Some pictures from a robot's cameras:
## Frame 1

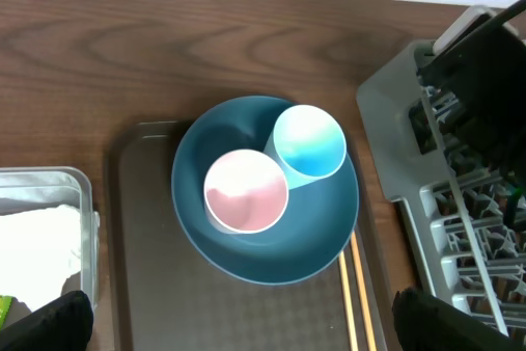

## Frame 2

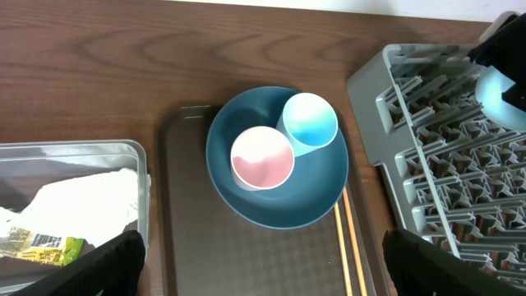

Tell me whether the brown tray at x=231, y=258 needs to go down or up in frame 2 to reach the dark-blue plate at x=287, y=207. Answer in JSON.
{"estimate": "up"}
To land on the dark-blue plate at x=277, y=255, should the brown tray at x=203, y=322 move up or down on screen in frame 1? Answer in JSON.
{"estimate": "up"}
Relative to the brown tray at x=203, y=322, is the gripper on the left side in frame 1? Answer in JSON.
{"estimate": false}
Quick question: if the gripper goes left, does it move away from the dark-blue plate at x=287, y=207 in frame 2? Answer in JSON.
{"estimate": true}
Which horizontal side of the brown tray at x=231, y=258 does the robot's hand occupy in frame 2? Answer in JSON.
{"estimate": "right"}
